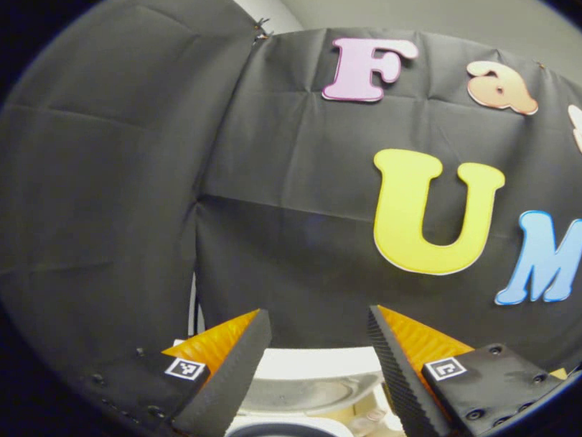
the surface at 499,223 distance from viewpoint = 398 mm
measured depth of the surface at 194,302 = 734 mm
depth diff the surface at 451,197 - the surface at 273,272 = -174 mm
